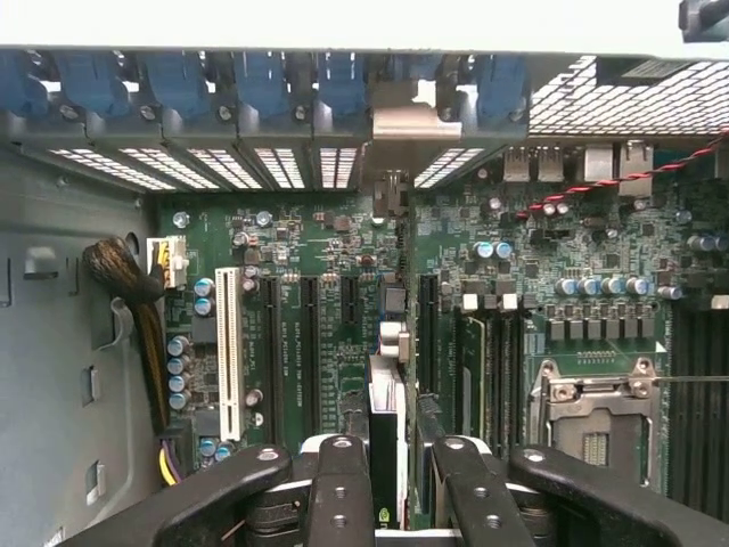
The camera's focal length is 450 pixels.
From this vantage point, how far off is the silver bracket @ (416, 127)?
Answer: Depth: 4.8 inches.
From this vantage point, how far off is the processor socket @ (598, 416)?
Answer: Depth: 9.7 inches.
From this vantage point, how far off is pixel (142, 197)?
Answer: Depth: 8.6 inches.
From this vantage point, how far off is pixel (273, 138)?
Answer: Depth: 5.0 inches.
From this vantage point, how far off is pixel (521, 162)?
Answer: Depth: 8.8 inches.
From this vantage point, how far off is pixel (183, 268)?
Answer: Depth: 8.6 inches.
